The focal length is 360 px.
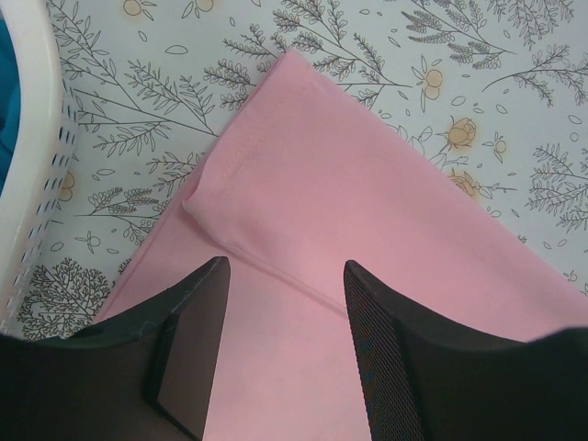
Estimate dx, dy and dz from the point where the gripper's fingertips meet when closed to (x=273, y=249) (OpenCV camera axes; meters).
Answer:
(-0.007, -0.003, 0.068)

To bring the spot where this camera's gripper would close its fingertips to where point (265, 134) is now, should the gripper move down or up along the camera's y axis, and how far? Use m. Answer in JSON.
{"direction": "up", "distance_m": 0.069}

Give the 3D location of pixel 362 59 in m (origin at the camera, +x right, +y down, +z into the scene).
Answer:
(0.044, -0.095, 0.207)

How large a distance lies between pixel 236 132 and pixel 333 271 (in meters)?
0.102

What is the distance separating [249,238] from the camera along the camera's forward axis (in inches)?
8.42

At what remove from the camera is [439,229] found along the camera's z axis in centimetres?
23.3

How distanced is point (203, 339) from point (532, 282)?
0.244 metres

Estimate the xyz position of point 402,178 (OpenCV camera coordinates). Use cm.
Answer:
(7.2, -2.8, 22.3)

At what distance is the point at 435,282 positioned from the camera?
0.239 metres

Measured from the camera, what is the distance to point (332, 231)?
0.221m

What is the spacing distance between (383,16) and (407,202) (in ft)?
0.361

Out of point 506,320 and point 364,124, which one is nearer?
point 364,124

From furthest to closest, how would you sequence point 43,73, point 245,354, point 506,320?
1. point 506,320
2. point 245,354
3. point 43,73

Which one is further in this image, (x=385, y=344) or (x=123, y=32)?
(x=123, y=32)

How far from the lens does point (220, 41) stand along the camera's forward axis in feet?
0.635

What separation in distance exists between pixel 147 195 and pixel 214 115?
0.191ft

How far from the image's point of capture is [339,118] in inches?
8.28

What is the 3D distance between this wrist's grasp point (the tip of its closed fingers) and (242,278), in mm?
74

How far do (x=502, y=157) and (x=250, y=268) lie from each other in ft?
0.580

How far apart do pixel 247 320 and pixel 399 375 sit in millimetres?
158

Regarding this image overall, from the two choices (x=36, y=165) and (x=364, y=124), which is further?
(x=364, y=124)

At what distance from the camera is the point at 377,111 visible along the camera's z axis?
8.41 inches

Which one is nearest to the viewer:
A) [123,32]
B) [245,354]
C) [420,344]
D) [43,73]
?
[420,344]

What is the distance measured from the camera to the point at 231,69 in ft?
0.646

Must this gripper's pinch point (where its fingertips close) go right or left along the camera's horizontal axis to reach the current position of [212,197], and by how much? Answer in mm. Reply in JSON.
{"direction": "left", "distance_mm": 40}

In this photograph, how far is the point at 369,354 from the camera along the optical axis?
0.327 ft

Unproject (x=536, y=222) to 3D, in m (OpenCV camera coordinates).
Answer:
(0.170, -0.001, 0.244)
